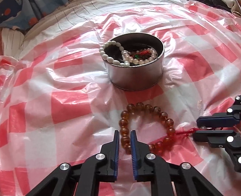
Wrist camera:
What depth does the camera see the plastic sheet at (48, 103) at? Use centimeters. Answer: 14.9 cm
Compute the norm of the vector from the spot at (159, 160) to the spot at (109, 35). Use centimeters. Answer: 27.8 cm
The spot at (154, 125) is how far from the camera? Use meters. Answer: 0.136 m
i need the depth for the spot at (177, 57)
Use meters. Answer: 0.186 m
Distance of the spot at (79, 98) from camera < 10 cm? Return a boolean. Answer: false
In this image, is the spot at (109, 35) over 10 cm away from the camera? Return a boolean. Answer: true
